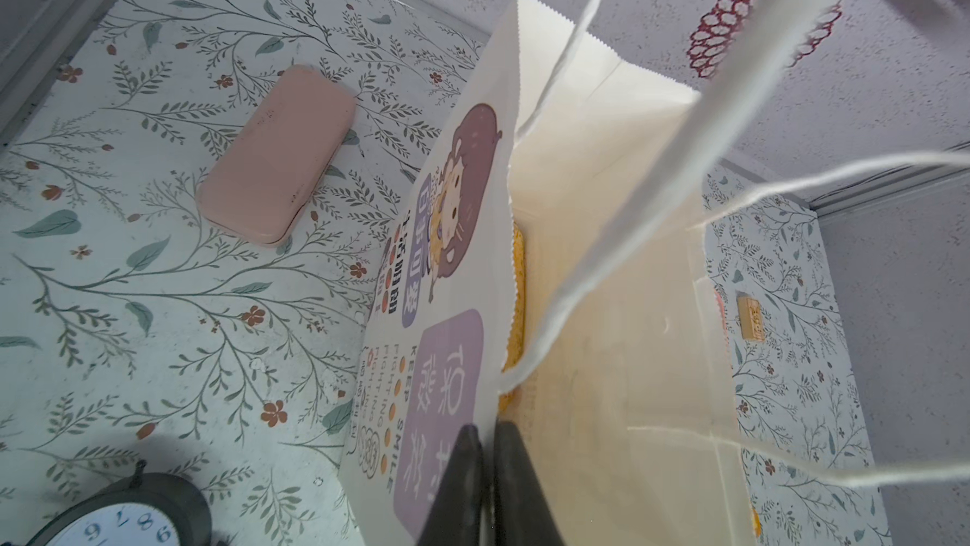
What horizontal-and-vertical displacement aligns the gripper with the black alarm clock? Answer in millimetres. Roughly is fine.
left by 214, then down by 163
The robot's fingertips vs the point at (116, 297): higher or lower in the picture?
lower
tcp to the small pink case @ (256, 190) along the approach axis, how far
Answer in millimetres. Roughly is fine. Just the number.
233
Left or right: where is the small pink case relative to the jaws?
left
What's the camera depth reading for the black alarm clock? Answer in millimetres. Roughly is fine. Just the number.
226
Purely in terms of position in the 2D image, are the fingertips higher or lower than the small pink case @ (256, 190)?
lower
